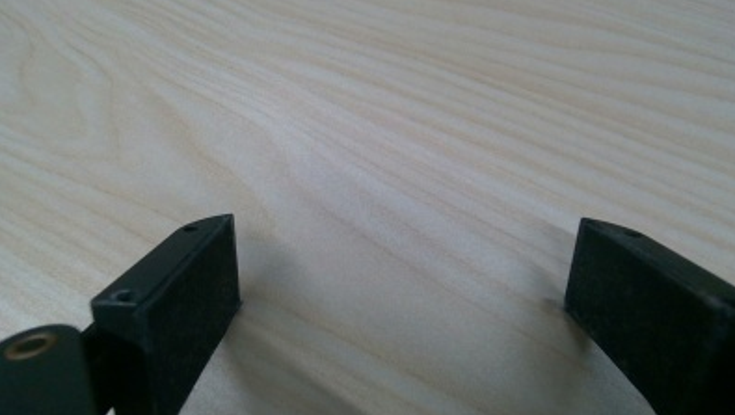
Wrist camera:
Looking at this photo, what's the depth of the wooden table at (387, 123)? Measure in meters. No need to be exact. It's 0.13 meters away.
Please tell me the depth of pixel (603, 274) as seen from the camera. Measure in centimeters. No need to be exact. Around 8 centimeters.
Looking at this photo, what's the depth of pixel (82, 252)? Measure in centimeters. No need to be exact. It's 10 centimeters away.
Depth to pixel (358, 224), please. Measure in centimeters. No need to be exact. It's about 11 centimeters away.
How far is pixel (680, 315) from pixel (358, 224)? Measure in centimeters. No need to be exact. Around 7 centimeters.
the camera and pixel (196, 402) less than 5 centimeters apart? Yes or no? No
